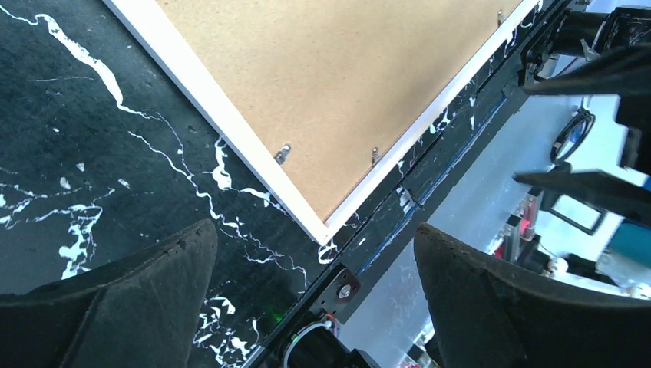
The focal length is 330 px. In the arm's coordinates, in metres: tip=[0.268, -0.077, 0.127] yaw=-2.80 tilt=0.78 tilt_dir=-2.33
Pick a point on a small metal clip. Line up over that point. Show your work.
Small metal clip: at (281, 156)
Going straight down, the gripper lands at: (204, 146)
Gap right in the picture ≈ 0.051 m
Gap up in the picture ≈ -0.019 m
Picture right, in the arm's axes = (cos(yaw), sin(yaw)) = (cos(-2.80), sin(-2.80)) = (-0.942, -0.335)
Picture up, in the arm's axes = (-sin(yaw), cos(yaw)) = (0.335, -0.942)
Move = gap right × picture right + gap up × picture up = 0.051 × (-0.942, -0.335) + (-0.019) × (0.335, -0.942) = (-0.054, 0.001) m
Goal = tip + move = (0.268, -0.077) + (-0.054, 0.001) = (0.214, -0.076) m
Length of the move = √((-0.054)² + 0.001²) = 0.054 m
Lined up to begin with (within 0.02 m)? 0.054 ≥ 0.02, so no
